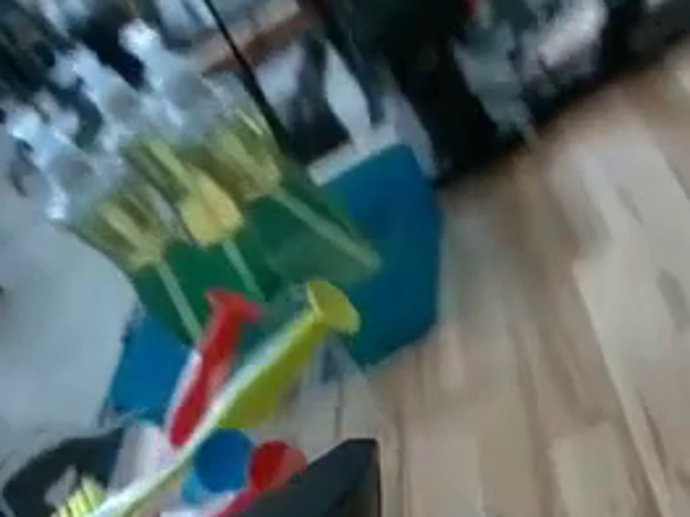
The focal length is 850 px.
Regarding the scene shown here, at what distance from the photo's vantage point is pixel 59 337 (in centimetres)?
403.9

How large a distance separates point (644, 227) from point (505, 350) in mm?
122

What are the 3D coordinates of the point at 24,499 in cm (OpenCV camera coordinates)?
(-24.2, 18.7, 69.0)

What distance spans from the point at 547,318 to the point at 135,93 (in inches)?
12.39

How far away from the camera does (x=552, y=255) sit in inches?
22.75

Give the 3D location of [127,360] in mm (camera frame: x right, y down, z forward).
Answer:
(-171, 84, 724)

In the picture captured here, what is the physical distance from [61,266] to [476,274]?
447.1 centimetres

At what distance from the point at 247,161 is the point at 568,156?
25.2cm

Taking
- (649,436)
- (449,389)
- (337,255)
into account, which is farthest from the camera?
(337,255)

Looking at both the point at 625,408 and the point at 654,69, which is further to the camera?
the point at 654,69

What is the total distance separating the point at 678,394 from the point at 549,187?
26.4 cm

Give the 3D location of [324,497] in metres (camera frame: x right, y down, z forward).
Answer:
(-0.002, 0.024, 0.087)

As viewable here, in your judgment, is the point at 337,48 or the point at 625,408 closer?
the point at 625,408

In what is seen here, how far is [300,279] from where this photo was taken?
62.0 cm

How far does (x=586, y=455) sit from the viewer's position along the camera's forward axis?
42.5 cm

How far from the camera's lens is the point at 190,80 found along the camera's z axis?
1.829ft

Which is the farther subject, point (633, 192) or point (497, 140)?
point (497, 140)

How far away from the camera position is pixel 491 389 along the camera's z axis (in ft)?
1.683

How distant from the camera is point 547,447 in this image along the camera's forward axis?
447 mm

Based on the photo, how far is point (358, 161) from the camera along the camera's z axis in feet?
2.321

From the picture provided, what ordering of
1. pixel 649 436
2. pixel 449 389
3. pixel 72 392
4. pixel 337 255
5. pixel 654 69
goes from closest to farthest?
pixel 649 436 → pixel 449 389 → pixel 337 255 → pixel 654 69 → pixel 72 392

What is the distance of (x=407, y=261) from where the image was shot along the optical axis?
0.605 metres

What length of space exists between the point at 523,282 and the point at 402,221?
0.335ft
